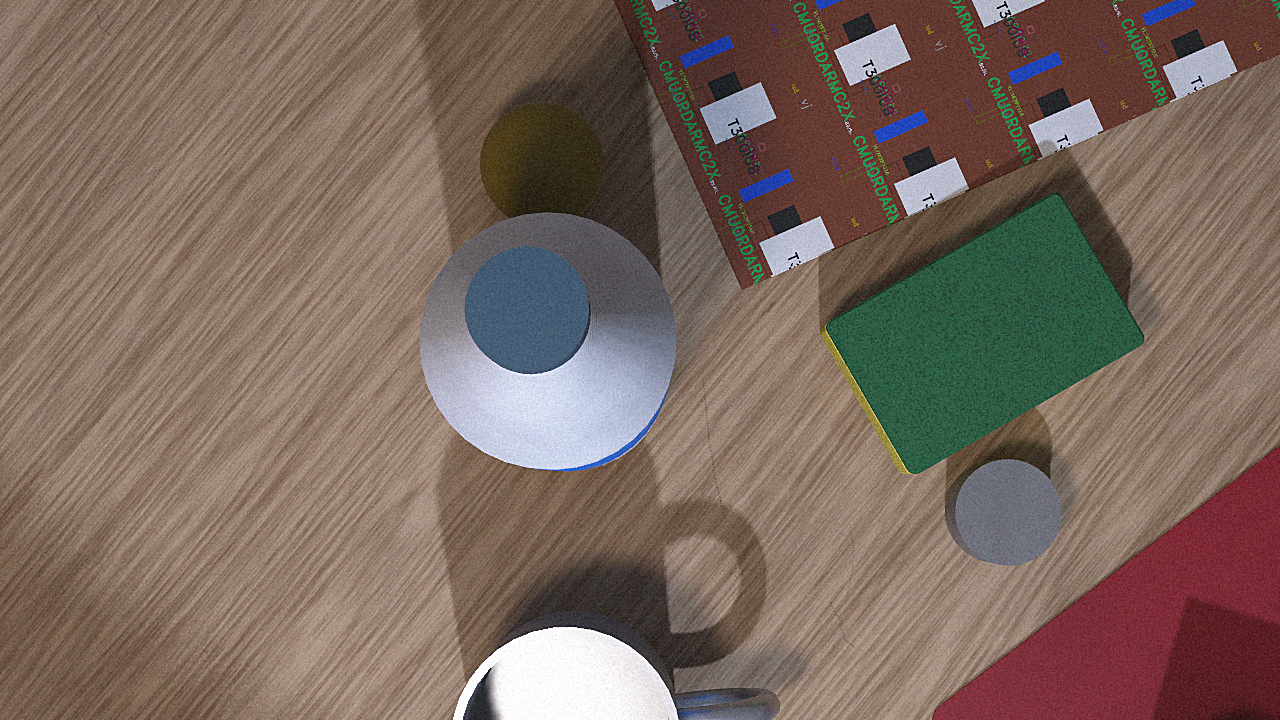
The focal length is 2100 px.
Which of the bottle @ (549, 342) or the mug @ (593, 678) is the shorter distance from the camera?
the bottle
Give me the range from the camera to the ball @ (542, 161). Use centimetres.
approximately 76.4 cm
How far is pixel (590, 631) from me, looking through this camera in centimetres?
approximately 71.1 cm
